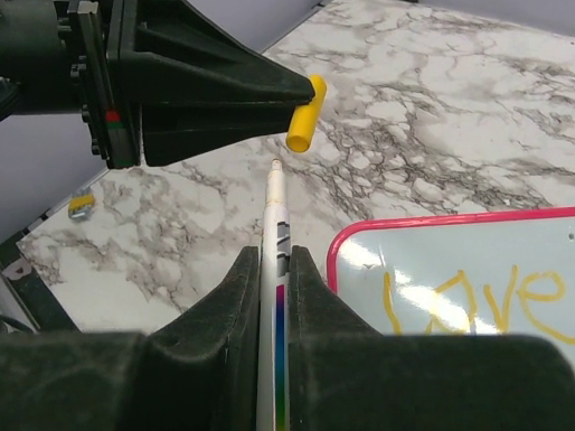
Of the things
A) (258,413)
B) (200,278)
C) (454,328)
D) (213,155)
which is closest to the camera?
(258,413)

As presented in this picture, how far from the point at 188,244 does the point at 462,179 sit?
32.6cm

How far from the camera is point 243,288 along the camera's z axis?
0.350 ft

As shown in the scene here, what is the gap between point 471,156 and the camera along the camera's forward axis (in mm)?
510

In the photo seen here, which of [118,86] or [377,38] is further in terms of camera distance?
[377,38]

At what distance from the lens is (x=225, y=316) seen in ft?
0.297

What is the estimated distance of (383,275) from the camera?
0.870ft

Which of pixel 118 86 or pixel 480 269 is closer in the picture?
pixel 118 86

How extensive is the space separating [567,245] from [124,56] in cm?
25.1

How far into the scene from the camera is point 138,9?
0.191 metres

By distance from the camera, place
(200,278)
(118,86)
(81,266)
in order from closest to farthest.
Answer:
(118,86)
(200,278)
(81,266)

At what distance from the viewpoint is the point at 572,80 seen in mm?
549

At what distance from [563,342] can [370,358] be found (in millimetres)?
262

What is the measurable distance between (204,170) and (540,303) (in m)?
0.443

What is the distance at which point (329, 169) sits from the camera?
0.544 metres

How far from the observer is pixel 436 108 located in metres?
0.570

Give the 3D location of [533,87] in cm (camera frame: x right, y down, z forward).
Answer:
(32.0, -16.6, 55.5)

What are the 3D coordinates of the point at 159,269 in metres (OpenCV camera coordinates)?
(-0.147, 0.061, 0.509)

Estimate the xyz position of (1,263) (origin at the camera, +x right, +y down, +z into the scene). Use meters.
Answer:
(-0.380, 0.064, 0.589)

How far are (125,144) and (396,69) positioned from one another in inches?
20.77

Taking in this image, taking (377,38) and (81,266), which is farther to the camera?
(377,38)

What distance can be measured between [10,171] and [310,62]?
45.9cm

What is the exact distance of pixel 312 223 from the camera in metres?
0.501
